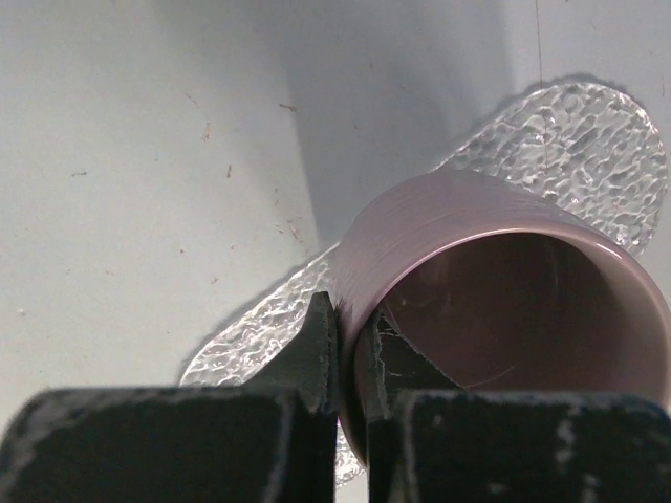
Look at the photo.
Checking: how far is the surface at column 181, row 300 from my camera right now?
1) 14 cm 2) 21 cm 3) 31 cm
2

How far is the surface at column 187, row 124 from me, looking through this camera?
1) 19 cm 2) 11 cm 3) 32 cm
1

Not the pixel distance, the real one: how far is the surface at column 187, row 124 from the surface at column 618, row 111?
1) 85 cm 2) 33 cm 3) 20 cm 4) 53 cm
3

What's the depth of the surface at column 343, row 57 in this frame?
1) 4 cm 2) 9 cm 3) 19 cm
3

